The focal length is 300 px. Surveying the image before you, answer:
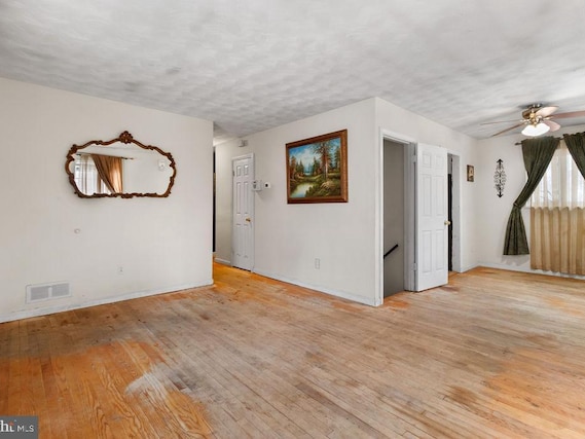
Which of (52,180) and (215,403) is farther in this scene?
(52,180)

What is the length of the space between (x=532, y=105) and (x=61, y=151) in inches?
232

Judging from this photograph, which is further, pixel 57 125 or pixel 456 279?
pixel 456 279

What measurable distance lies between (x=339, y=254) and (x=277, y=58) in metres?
2.53

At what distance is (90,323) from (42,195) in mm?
1546

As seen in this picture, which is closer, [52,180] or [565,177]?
[52,180]

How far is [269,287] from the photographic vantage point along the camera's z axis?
15.3 ft

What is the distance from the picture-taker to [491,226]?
6.11m

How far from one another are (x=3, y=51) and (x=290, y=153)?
333 centimetres

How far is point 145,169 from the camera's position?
4.17m

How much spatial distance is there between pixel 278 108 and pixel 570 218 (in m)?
5.25

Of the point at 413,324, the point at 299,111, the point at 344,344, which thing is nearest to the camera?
the point at 344,344

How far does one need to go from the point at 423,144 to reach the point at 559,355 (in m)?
2.93

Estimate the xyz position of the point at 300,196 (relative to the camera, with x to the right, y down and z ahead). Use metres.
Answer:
(0.13, -0.35, 4.69)

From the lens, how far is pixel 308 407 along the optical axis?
184 cm

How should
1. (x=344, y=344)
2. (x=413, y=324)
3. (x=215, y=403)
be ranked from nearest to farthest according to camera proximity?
(x=215, y=403), (x=344, y=344), (x=413, y=324)

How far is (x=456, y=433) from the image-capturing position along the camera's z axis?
1.61 metres

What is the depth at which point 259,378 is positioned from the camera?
7.06 feet

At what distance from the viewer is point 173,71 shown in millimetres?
3050

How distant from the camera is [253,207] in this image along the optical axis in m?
5.65

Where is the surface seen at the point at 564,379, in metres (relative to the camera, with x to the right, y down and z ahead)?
(1.94, 1.14, 2.14)

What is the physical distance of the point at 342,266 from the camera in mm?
4136

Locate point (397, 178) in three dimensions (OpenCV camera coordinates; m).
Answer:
(1.70, -0.66, 4.88)
